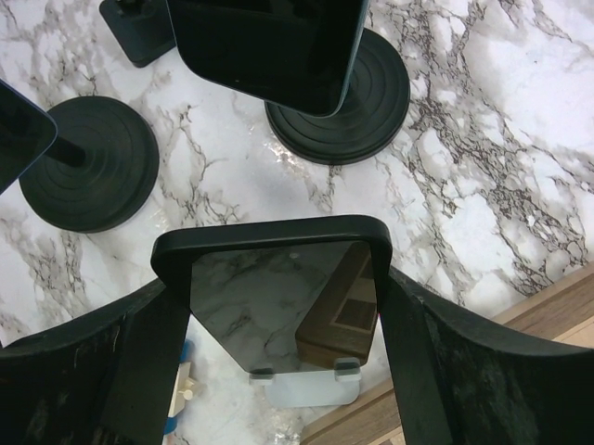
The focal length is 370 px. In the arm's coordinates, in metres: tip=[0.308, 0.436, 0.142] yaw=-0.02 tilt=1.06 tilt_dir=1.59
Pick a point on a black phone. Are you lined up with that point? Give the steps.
Black phone: at (285, 53)
Where the gripper would land if lowered vertically: (284, 272)
Error right in the picture ≈ 0.005 m
Error up in the picture ≈ 0.075 m
Picture right, in the arm's axes = (cos(yaw), sin(yaw)) = (cos(-0.02), sin(-0.02)) = (1.000, -0.020)
Picture up, in the arm's axes = (-sin(yaw), cos(yaw)) = (0.020, 1.000)
Move = error right × picture right + error up × picture up = 0.005 × (1.000, -0.020) + 0.075 × (0.020, 1.000) = (0.007, 0.075) m
Target = tip + move = (0.308, 0.436) + (0.007, 0.075) = (0.315, 0.511) m
Distance to move = √(0.007² + 0.075²) = 0.075 m
Lined up (within 0.02 m)? 0.075 ≥ 0.02, so no
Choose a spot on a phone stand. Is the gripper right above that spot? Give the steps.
Phone stand: at (368, 120)
Where the gripper would land if lowered vertically: (284, 272)
Error right in the picture ≈ 0.051 m
Error up in the picture ≈ 0.116 m
Picture right, in the arm's axes = (cos(yaw), sin(yaw)) = (cos(-0.02), sin(-0.02)) = (1.000, -0.020)
Picture up, in the arm's axes = (-sin(yaw), cos(yaw)) = (0.020, 1.000)
Move = error right × picture right + error up × picture up = 0.051 × (1.000, -0.020) + 0.116 × (0.020, 1.000) = (0.053, 0.115) m
Target = tip + move = (0.308, 0.436) + (0.053, 0.115) = (0.361, 0.551) m
Distance to move = √(0.053² + 0.115²) = 0.127 m
Lined up (within 0.02 m)? 0.127 ≥ 0.02, so no
